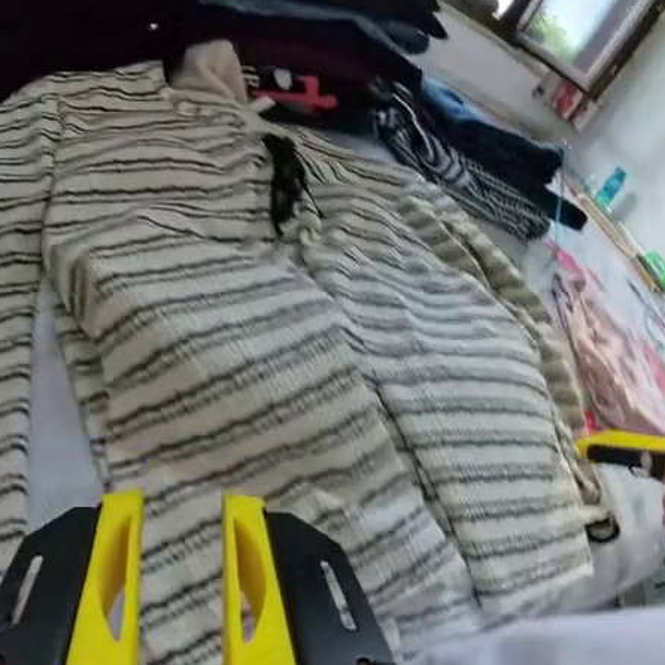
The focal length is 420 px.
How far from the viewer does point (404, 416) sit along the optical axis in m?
0.41

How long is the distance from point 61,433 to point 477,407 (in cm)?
42.0

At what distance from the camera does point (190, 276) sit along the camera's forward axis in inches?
14.88

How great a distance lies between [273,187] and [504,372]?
1.112 feet

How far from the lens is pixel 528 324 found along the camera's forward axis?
2.123 feet

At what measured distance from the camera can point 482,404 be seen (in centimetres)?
47.7

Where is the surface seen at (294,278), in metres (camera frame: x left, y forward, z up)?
(0.036, 0.436, 0.055)

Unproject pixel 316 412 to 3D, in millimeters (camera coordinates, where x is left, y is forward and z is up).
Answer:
(13, 358, -67)

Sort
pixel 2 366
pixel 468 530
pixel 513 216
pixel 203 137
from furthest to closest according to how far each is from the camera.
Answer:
pixel 513 216, pixel 203 137, pixel 468 530, pixel 2 366

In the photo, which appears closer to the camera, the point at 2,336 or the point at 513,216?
the point at 2,336

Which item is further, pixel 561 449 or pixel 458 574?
pixel 561 449

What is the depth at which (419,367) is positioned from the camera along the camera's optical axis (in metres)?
0.46

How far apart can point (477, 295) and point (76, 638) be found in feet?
2.06

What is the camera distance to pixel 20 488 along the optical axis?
206 mm

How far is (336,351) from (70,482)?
0.862 ft

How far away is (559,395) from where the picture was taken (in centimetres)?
57.8

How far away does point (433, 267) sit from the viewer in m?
0.61

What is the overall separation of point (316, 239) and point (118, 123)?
0.29 metres

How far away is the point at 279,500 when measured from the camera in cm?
29.3

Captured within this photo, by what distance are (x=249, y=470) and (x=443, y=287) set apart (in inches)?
15.38

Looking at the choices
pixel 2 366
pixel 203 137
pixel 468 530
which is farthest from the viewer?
pixel 203 137

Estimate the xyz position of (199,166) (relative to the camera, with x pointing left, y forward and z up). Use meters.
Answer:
(0.134, 0.464, 0.195)
